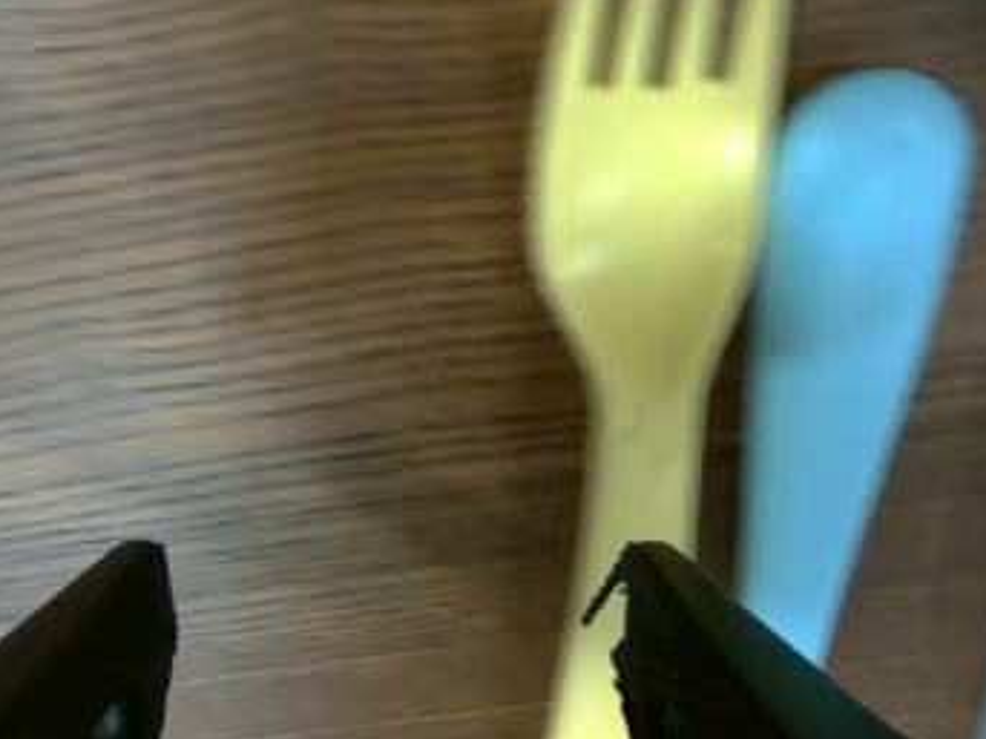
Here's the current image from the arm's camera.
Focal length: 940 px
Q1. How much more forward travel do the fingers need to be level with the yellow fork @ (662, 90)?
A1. 2.8 cm

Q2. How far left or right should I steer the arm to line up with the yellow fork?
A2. 2.9 cm to the right

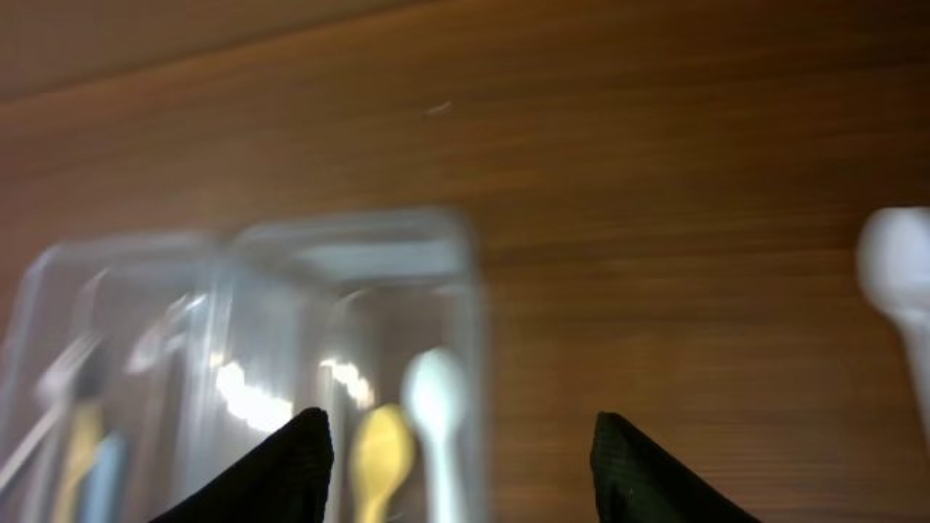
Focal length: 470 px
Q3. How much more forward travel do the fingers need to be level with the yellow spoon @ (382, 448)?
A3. 14.8 cm

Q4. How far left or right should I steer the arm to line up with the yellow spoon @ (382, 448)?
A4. 5.0 cm to the left

